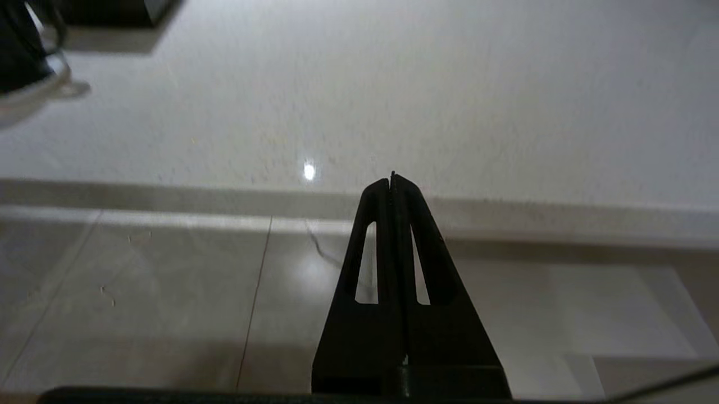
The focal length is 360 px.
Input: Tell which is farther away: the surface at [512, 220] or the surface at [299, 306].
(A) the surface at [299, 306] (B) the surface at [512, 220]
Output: (A)
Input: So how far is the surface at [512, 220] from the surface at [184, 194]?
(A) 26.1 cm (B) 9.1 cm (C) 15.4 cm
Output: (A)
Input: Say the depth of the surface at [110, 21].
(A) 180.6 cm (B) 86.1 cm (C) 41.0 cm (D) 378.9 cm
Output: (C)
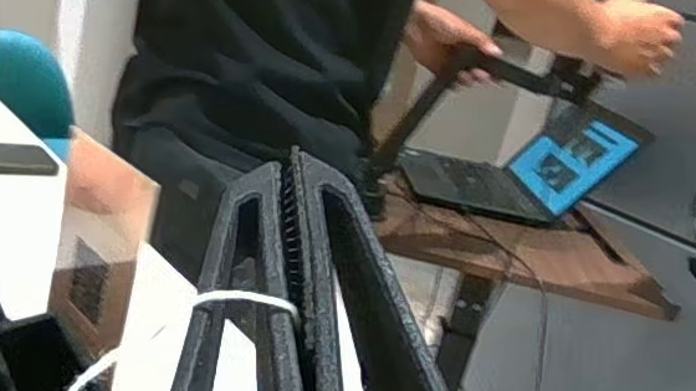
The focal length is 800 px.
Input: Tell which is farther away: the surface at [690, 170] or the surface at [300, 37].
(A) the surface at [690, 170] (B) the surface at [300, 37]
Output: (A)
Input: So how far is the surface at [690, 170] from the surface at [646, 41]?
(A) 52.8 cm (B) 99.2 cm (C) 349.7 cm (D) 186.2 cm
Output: (A)
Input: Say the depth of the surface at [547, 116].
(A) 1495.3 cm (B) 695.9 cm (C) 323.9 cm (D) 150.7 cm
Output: (D)
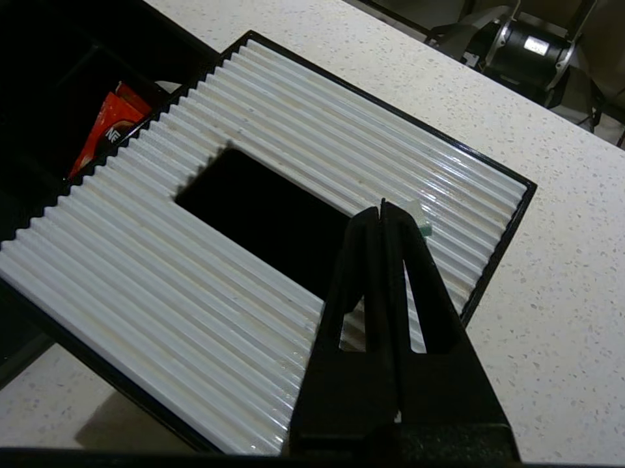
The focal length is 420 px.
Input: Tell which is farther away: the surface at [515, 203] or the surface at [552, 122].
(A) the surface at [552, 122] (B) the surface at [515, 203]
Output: (A)
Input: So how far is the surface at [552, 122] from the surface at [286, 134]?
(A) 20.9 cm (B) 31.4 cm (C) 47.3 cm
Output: (B)
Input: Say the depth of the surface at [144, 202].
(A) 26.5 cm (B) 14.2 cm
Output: (B)
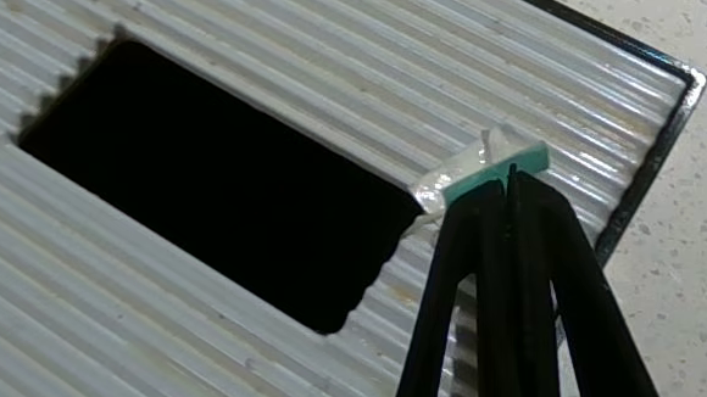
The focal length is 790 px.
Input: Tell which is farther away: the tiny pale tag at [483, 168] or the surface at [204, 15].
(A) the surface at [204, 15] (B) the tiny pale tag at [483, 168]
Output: (A)
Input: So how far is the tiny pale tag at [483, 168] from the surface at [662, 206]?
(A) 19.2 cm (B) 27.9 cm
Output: (A)
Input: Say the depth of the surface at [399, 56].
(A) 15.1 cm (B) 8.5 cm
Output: (A)
